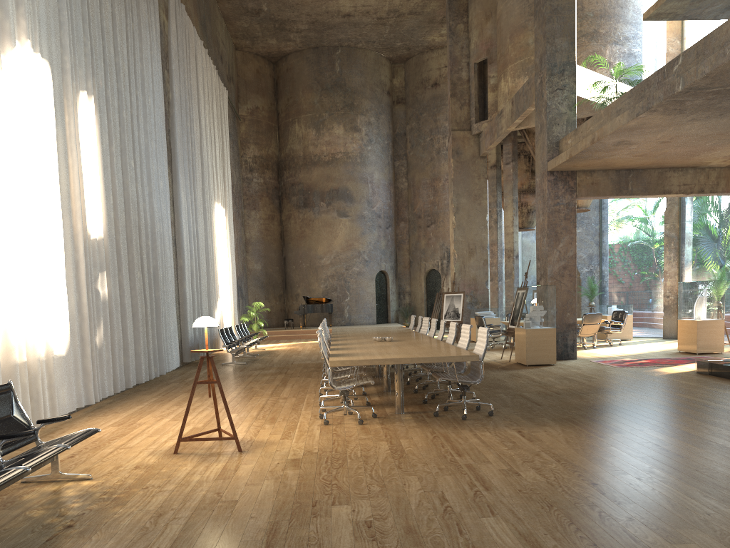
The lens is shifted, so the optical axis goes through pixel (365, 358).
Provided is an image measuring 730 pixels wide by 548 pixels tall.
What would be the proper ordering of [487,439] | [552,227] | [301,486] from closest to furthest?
[301,486] → [487,439] → [552,227]

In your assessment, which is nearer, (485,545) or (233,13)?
(485,545)

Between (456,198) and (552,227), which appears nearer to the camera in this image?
(552,227)

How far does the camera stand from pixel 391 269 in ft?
89.4

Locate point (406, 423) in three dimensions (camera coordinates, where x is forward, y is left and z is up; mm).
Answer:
(6994, -466, -722)

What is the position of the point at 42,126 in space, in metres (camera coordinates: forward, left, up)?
(7.51, 3.87, 2.78)

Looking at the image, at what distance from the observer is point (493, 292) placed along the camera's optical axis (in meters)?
20.9

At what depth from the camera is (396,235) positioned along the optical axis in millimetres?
27887

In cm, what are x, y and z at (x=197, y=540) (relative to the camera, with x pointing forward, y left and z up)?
(372, 100, -108)

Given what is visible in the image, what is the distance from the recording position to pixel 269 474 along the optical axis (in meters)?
5.09

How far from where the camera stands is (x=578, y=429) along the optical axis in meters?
6.37

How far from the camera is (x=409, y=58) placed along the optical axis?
26673mm

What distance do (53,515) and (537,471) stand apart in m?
3.55

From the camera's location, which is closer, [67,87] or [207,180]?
[67,87]

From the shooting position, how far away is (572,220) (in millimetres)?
12808

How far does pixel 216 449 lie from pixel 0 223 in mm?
3255

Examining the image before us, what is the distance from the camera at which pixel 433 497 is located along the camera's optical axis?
14.3 ft

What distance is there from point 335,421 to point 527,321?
20.6 metres

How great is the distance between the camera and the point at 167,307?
12773 mm

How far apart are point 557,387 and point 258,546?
673cm

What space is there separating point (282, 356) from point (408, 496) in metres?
12.2

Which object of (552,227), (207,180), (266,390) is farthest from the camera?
(207,180)

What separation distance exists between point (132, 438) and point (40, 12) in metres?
5.31
